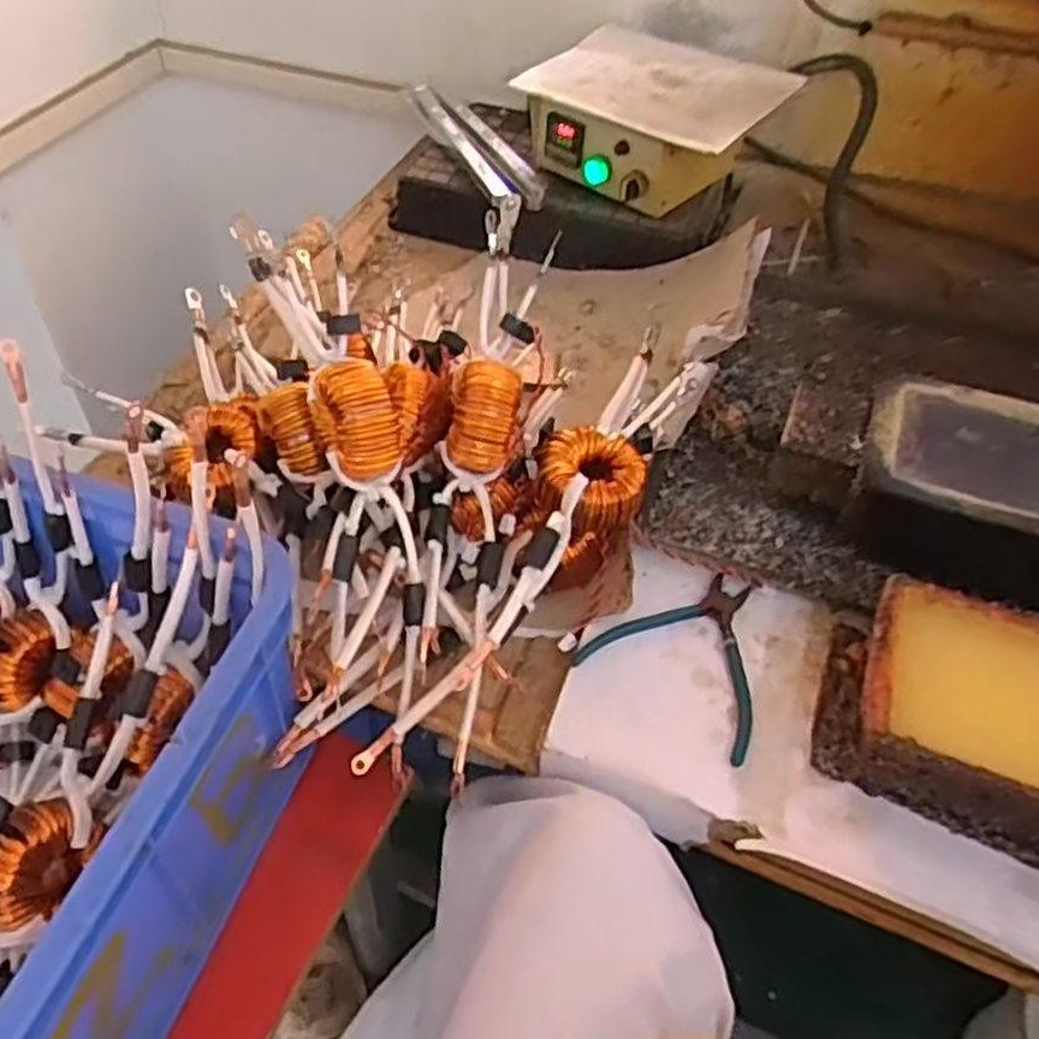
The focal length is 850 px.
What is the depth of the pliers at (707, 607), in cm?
62.3
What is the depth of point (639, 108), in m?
0.916
